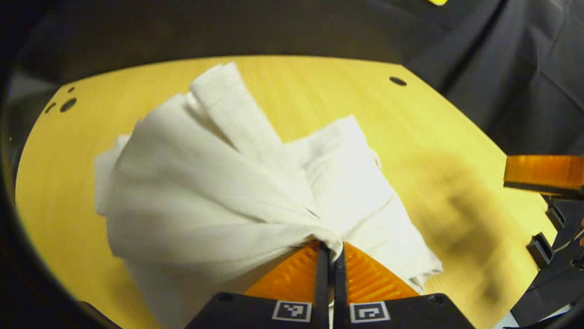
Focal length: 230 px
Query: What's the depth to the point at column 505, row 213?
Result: 9.5 inches
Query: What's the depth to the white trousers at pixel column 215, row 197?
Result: 6.9 inches
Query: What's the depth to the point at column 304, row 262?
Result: 4.7 inches
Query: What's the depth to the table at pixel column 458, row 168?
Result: 12.2 inches
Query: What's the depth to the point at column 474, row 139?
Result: 14.9 inches
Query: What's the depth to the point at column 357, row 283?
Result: 3.8 inches
